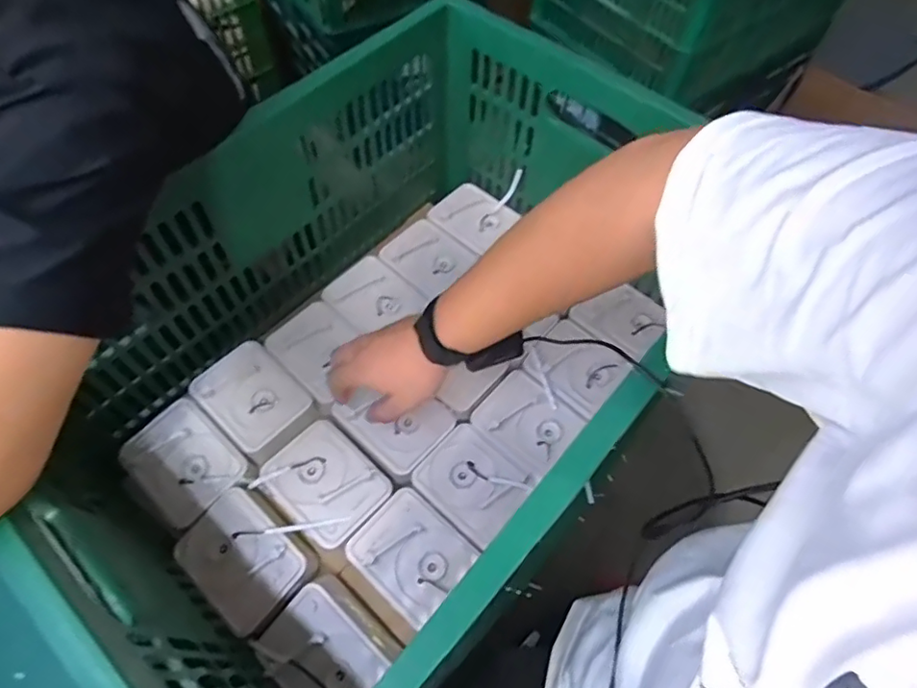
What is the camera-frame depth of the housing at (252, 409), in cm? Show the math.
Edge pixels: (218, 360), (290, 439)
Physical span across the line of sight ≈ 13.0 cm
Span in the image = √((290 - 218)² + (439 - 360)²) = 107 px
Focal length ≈ 560 px
Distance = focal length · physical span / span in the image = 560 · 13.0 / 107 = 68.0 cm
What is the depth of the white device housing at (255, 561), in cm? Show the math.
Edge pixels: (199, 518), (282, 606)
Physical span across the line of sight ≈ 12.7 cm
Span in the image = √((282 - 199)² + (606 - 518)²) = 121 px
Distance = focal length · physical span / span in the image = 560 · 12.7 / 121 = 58.8 cm
